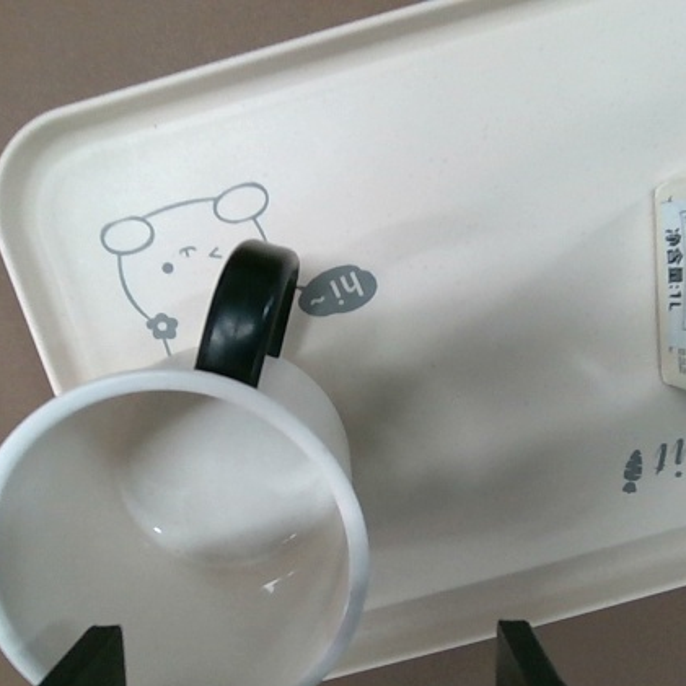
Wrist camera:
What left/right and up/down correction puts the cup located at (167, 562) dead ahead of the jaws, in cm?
Left by 5.2 cm and up by 0.3 cm
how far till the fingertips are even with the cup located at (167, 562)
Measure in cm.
4.5 cm
